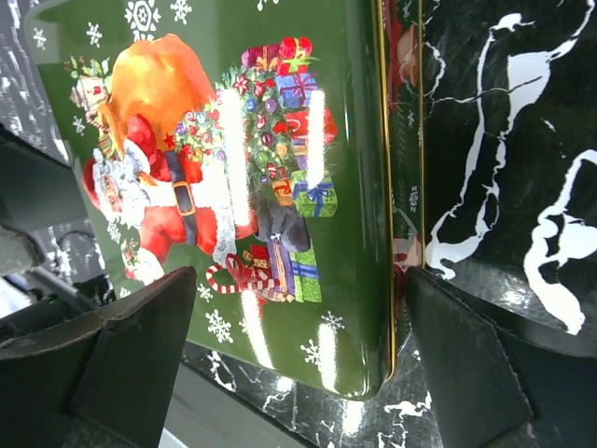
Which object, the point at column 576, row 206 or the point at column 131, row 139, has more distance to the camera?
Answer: The point at column 131, row 139.
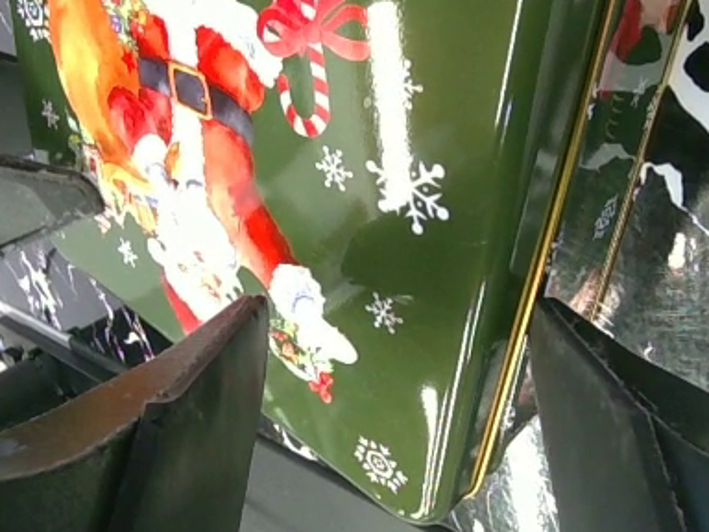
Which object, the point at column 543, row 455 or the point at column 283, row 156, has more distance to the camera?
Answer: The point at column 543, row 455.
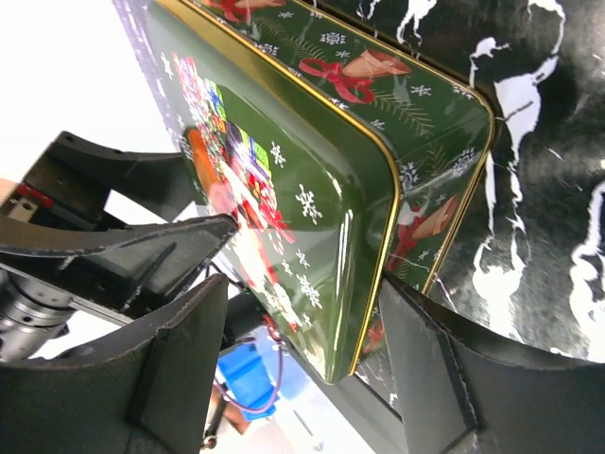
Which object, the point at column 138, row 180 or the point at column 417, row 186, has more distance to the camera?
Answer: The point at column 138, row 180.
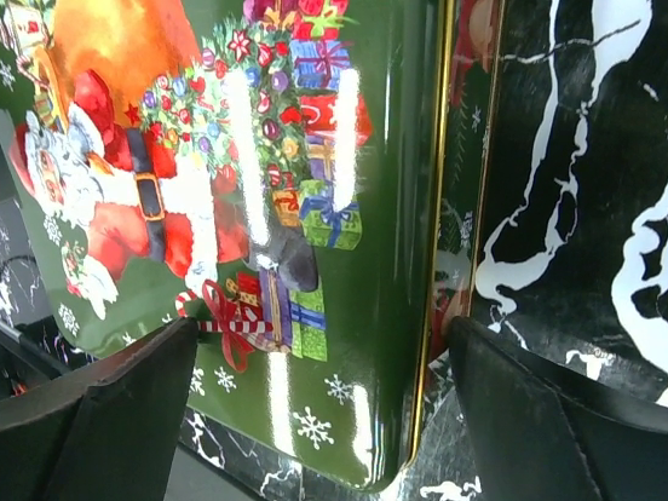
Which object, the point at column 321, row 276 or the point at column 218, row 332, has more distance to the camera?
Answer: The point at column 218, row 332.
